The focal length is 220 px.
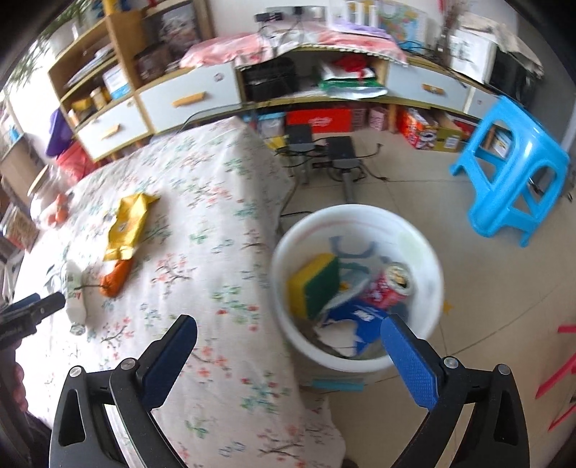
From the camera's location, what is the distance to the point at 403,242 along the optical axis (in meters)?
0.253

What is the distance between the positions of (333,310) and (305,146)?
1.852ft

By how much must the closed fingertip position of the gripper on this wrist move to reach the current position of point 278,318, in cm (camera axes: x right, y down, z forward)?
(-1.2, 2.4, 7.4)

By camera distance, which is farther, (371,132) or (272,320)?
(371,132)

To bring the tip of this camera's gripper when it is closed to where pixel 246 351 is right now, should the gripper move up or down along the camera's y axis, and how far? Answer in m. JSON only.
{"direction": "down", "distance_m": 0.047}

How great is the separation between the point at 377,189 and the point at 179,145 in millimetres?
607

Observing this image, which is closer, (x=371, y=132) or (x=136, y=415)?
(x=136, y=415)

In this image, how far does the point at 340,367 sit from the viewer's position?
176 millimetres

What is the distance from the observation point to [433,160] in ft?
2.502

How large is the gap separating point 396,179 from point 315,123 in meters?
0.411

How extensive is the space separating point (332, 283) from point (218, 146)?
28.9 cm

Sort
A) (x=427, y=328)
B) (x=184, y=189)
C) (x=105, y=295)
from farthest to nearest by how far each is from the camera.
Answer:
(x=184, y=189), (x=105, y=295), (x=427, y=328)

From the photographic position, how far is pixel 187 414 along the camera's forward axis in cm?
14.5

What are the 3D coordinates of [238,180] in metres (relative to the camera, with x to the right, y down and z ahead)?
(-0.068, -0.099, 0.285)

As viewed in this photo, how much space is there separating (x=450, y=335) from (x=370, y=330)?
409 mm

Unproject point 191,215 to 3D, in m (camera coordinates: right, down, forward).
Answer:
(-0.123, -0.048, 0.259)

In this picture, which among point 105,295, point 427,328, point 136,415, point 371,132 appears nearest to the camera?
point 136,415

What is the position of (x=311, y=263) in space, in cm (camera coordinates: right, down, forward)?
(3.0, 1.3, 29.8)

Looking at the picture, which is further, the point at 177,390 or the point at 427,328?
the point at 427,328

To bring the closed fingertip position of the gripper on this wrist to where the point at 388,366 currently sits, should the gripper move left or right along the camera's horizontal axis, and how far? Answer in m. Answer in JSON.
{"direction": "right", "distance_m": 0.091}

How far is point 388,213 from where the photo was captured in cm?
24.8

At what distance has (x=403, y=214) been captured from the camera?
62.8 centimetres

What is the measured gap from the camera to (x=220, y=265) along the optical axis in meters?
0.220

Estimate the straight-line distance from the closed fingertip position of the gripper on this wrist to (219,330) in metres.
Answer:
0.092

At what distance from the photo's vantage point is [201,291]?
0.680 feet

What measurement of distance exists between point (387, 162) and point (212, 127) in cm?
66.9

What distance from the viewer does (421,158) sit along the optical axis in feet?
2.522
